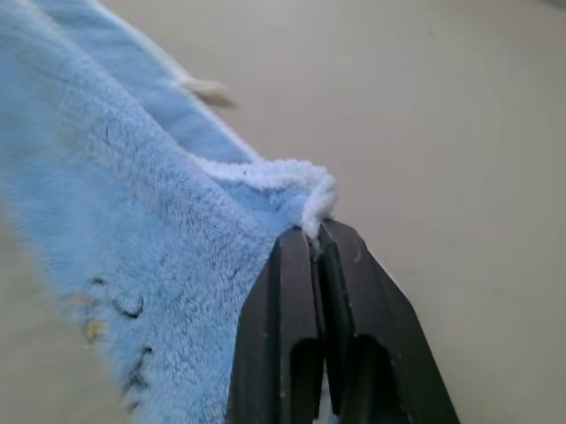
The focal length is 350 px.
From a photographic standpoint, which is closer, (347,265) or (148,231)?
(347,265)

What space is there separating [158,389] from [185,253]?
3.9 cm

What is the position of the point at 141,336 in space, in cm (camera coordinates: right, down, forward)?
(-4.2, 3.9, 10.7)

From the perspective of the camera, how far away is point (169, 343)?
10.3 cm

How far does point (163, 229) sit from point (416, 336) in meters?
0.082

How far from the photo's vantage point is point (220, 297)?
0.099 meters

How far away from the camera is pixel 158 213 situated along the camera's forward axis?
11.5 centimetres

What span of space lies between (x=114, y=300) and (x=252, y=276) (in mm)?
52

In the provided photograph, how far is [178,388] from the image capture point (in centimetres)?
9.7

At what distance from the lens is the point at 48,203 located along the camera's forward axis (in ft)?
0.438

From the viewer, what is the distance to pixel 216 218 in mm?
104

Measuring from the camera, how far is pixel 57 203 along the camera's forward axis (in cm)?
13.3

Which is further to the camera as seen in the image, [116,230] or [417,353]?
[116,230]

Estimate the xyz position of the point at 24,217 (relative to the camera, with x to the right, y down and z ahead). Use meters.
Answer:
(-0.099, 0.002, 0.134)

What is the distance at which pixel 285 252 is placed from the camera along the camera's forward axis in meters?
0.076

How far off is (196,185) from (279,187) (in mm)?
27

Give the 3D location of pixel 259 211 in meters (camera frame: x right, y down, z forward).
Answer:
(-0.006, 0.000, 0.103)

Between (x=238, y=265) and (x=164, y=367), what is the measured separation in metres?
0.038

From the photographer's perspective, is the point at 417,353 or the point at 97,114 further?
the point at 97,114

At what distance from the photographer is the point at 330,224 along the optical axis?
87 mm
